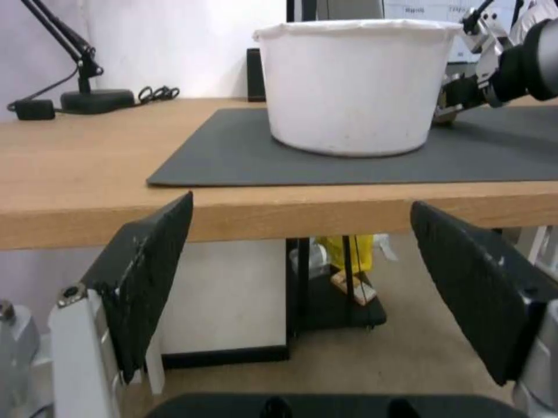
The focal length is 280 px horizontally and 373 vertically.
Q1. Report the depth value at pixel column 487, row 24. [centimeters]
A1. 37.4 cm.

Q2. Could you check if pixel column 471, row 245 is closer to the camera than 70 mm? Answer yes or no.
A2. No.

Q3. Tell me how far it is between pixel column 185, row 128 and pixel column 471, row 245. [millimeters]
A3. 433 mm.

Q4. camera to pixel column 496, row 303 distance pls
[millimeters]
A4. 84 mm.

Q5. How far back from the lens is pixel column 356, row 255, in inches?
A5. 55.8 in.

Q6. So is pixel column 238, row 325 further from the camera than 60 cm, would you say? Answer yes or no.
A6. Yes.

